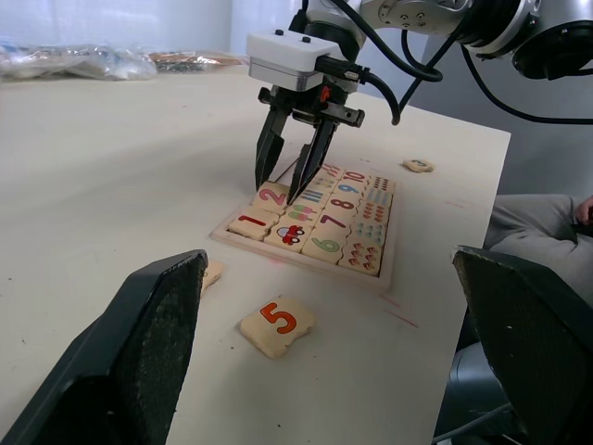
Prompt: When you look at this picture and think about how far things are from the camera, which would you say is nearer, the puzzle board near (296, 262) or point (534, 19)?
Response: the puzzle board near (296, 262)

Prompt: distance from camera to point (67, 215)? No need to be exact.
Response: 0.26 meters

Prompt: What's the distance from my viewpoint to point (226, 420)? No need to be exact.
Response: 0.15 meters

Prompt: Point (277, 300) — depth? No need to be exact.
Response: 0.21 meters

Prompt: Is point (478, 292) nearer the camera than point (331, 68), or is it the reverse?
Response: point (478, 292)

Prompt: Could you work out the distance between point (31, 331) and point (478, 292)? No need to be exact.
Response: 0.19 meters

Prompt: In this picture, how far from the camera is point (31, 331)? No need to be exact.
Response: 0.17 meters

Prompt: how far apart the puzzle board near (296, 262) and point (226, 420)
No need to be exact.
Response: 0.12 meters

